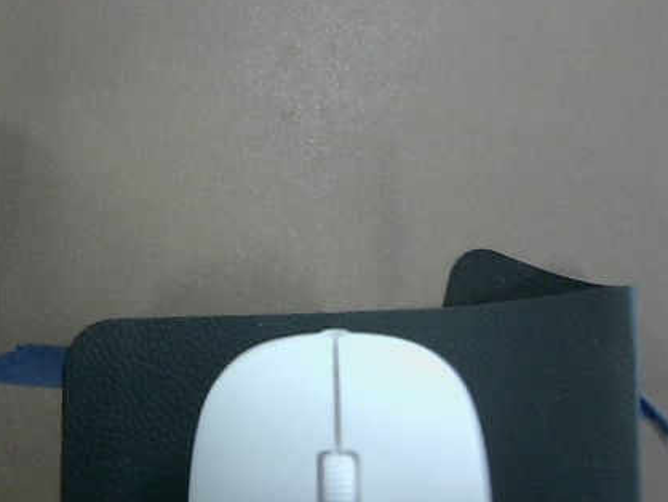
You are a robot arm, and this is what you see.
What's the distance between the surface at (160, 286) and the surface at (406, 139) (centimetres)? Reply in plain English.
Somewhere around 8.5 cm.
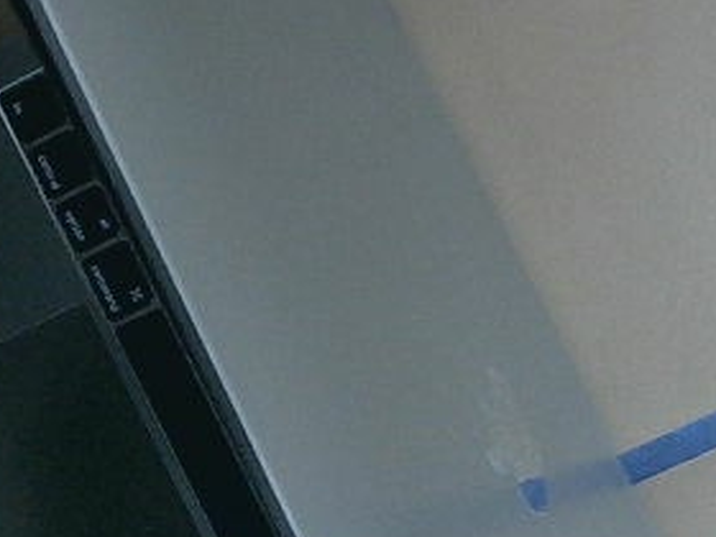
What's the distance between the surface at (300, 382) and the surface at (635, 244) (centimetres)? Reply in plain English.
Somewhere around 20.4 cm.
